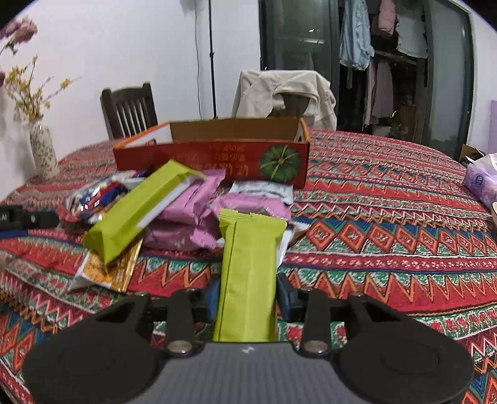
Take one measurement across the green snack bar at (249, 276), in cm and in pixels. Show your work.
Physical size ≈ 3.1 cm
Edge pixels: (221, 275), (276, 278)
Size in the image = √((276 − 221)² + (278 − 275)²) = 55 px
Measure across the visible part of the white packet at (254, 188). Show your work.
Physical size ≈ 8.7 cm
Edge pixels: (232, 184), (293, 196)
Size in the image = √((293 − 232)² + (196 − 184)²) = 62 px
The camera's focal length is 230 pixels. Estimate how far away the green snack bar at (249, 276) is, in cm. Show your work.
Depth = focal length × physical size ÷ size in the image = 230 × 3.1 ÷ 55 = 13.0 cm
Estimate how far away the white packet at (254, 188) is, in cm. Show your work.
Depth = focal length × physical size ÷ size in the image = 230 × 8.7 ÷ 62 = 32.3 cm
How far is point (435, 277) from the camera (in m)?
0.173
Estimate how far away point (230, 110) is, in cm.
177.4
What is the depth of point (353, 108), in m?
2.720
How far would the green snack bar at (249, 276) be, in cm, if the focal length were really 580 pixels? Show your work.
Depth = focal length × physical size ÷ size in the image = 580 × 3.1 ÷ 55 = 32.7 cm
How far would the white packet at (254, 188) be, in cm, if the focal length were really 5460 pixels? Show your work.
Depth = focal length × physical size ÷ size in the image = 5460 × 8.7 ÷ 62 = 766.2 cm
